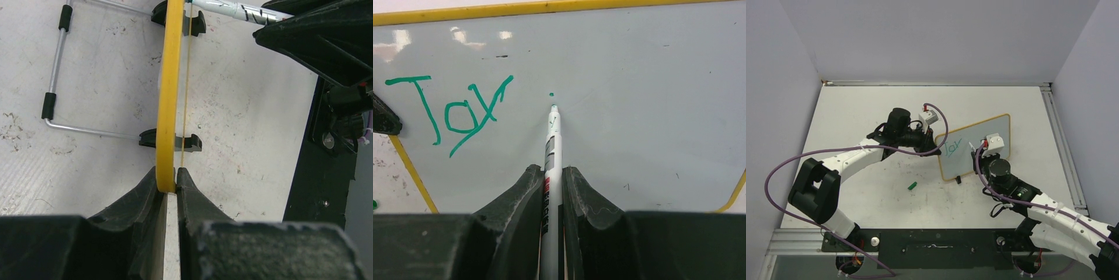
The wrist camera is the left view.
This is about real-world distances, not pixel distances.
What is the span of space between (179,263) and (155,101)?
263 millimetres

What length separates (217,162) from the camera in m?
0.332

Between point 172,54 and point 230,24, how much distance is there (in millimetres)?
344

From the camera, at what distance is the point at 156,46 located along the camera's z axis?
31.8 centimetres

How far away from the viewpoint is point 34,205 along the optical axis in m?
0.229

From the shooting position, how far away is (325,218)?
405 mm

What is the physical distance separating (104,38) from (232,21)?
0.201 metres

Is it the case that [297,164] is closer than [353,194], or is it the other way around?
[297,164]

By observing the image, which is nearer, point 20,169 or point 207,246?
point 207,246

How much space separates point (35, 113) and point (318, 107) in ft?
1.383

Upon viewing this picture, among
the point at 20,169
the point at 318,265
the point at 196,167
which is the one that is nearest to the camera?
the point at 318,265

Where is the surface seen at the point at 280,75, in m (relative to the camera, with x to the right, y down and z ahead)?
(0.153, -0.105, 0.418)

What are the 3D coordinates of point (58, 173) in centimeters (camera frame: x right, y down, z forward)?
(-12.5, 3.3, 24.3)

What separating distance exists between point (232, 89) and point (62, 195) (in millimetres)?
257

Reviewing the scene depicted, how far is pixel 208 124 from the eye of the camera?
0.336 m

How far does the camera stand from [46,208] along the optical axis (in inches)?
9.19

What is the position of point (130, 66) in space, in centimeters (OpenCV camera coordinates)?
(-6.6, -8.7, 29.8)

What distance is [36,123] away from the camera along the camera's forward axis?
0.242 meters

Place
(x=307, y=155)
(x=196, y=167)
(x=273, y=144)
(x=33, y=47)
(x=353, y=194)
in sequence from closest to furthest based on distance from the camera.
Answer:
1. (x=33, y=47)
2. (x=196, y=167)
3. (x=273, y=144)
4. (x=307, y=155)
5. (x=353, y=194)

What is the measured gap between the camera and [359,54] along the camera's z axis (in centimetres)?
16.8

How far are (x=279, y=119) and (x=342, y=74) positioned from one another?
216 millimetres

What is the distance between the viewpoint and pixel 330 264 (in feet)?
0.103

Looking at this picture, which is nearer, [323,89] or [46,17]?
[46,17]
